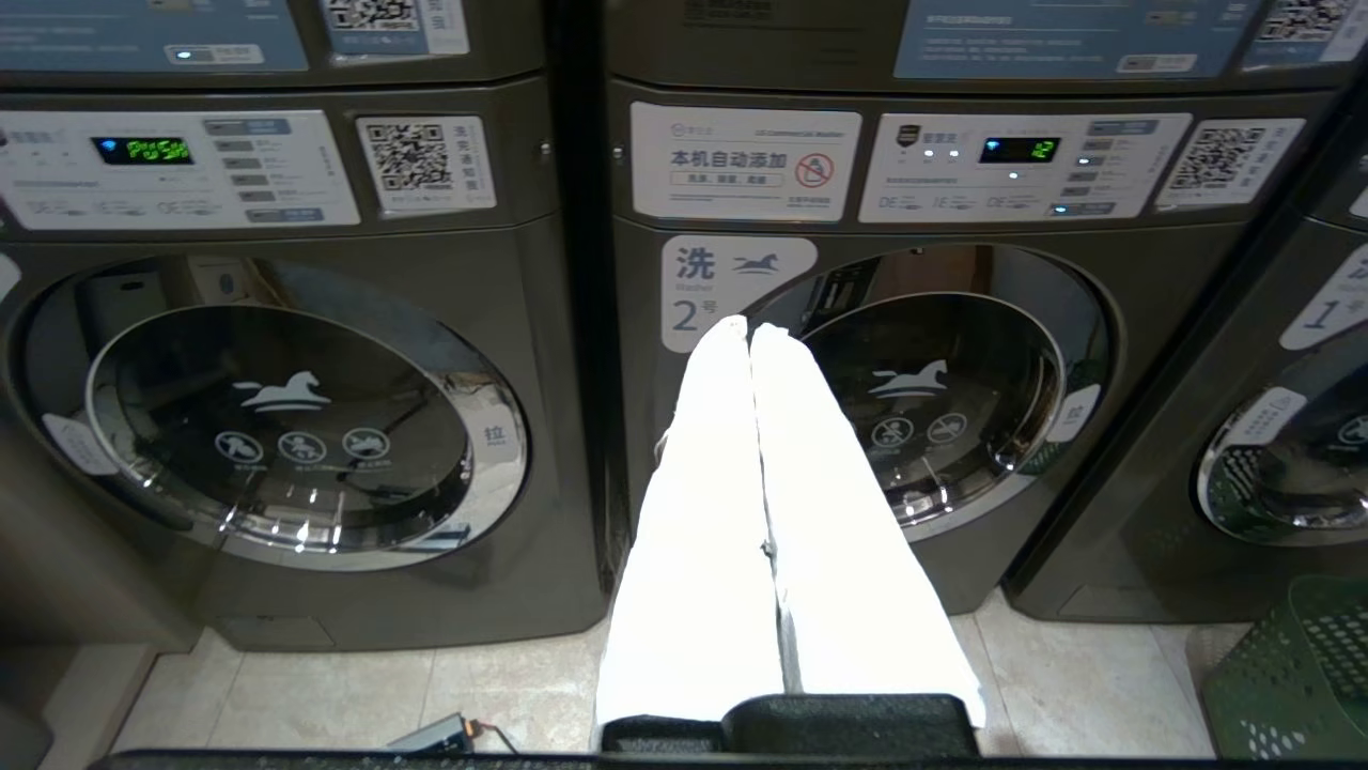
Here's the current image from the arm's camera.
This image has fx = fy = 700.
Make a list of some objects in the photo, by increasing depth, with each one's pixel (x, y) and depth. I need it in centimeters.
- gray washing machine: [981, 266]; 70.9 cm
- gray washing machine: [311, 356]; 75.0 cm
- gray washing machine: [1242, 473]; 96.4 cm
- green plastic basket: [1295, 686]; 98.5 cm

